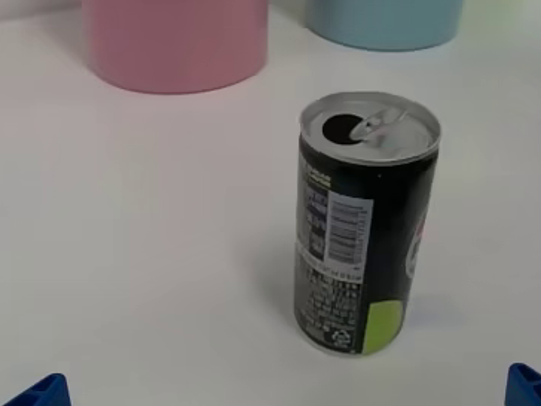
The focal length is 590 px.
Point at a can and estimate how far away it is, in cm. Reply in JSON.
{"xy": [363, 180], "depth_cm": 20.2}
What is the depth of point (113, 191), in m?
0.357
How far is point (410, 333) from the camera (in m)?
0.269
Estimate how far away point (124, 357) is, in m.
0.258
